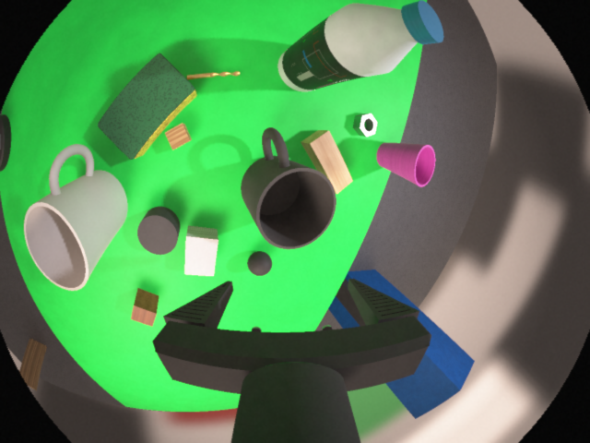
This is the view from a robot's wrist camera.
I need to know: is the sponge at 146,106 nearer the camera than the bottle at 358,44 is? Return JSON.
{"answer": false}
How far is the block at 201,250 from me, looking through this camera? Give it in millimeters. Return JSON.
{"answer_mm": 216}
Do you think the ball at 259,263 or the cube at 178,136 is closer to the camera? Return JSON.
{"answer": "cube"}
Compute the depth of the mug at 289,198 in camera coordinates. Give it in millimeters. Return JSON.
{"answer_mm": 264}
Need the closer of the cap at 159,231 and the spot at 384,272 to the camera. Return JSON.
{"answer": "cap at 159,231"}
